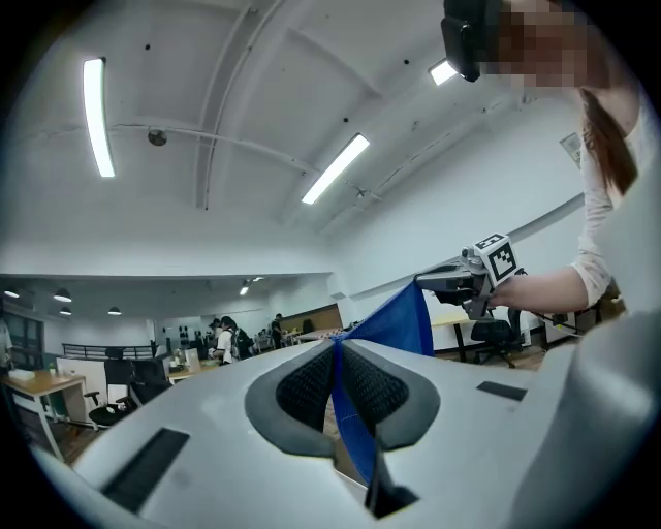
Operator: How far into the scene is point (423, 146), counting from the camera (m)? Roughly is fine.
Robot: The camera is 1.8 m from point (423, 146).
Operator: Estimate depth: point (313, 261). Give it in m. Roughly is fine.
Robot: 3.3 m.
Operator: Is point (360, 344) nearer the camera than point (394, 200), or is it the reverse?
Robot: Point (360, 344) is closer to the camera.
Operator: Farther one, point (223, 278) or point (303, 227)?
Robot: Probably point (303, 227).
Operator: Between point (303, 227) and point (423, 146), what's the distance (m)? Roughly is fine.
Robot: I get 2.8 m.
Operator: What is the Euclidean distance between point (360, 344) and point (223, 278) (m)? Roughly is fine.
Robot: My estimate is 2.8 m.
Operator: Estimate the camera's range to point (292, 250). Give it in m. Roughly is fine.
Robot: The camera is 3.1 m from point (292, 250).
